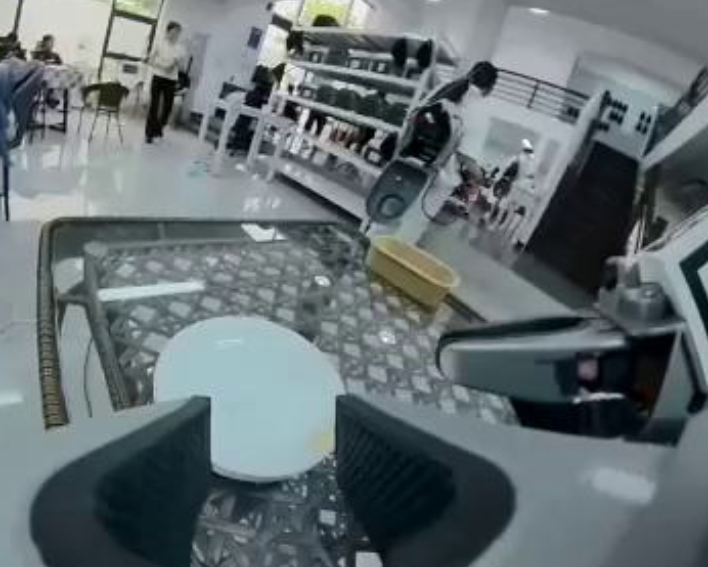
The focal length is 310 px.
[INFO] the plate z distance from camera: 9.6 inches
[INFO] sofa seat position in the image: not visible
